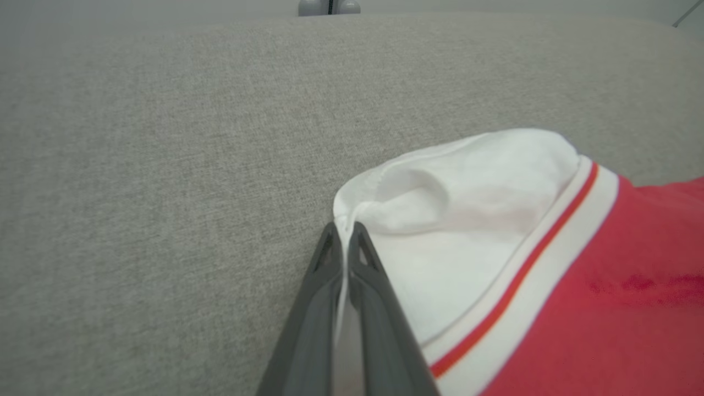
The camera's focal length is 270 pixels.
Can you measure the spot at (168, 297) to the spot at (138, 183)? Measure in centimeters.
5.1
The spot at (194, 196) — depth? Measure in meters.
0.107
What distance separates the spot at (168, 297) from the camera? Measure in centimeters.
8.7
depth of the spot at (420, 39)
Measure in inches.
8.0
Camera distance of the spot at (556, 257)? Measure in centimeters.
11.5
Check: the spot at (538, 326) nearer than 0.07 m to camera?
No.
